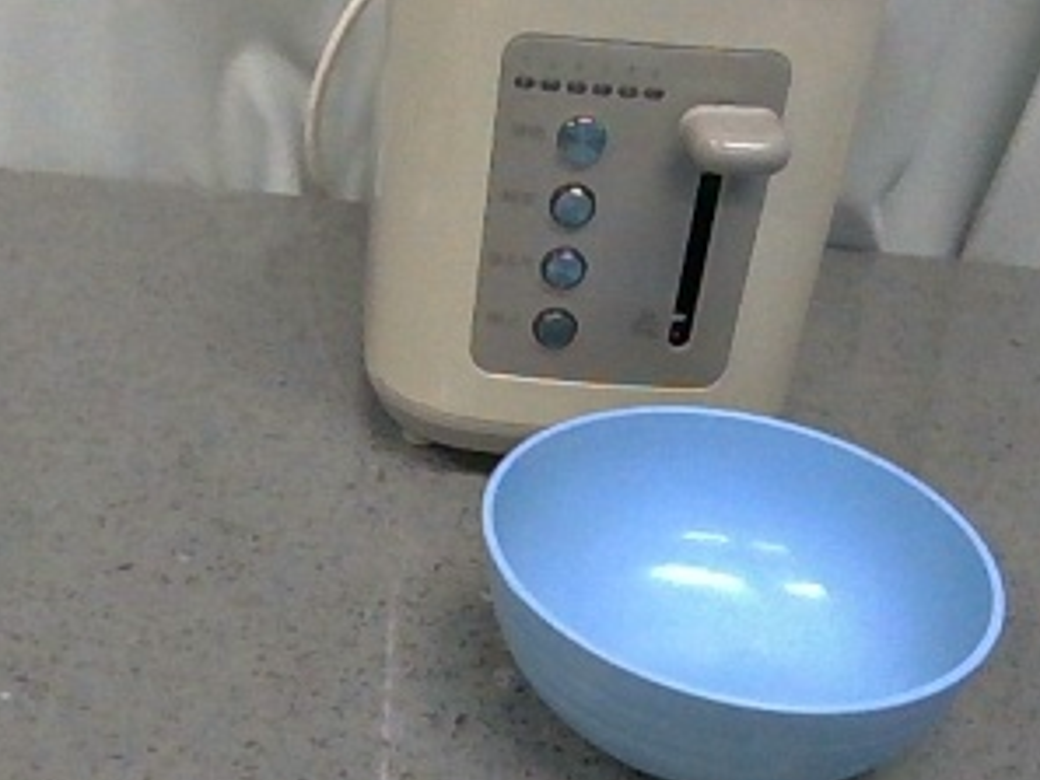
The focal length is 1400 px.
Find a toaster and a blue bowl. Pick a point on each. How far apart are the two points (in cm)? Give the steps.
Toaster: at (632, 12), depth ≈ 39.7 cm
Blue bowl: at (740, 603), depth ≈ 42.2 cm
Gap across the image ≈ 17.4 cm
Depth gap = 42.2 - 39.7 = 2.5 cm
Distance = √(gap across the image² + depth gap²) = √(17.4² + 2.5²) = 17.6 cm
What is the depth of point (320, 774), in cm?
36.6
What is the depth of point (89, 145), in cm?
71.9
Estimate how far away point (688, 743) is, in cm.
32.8
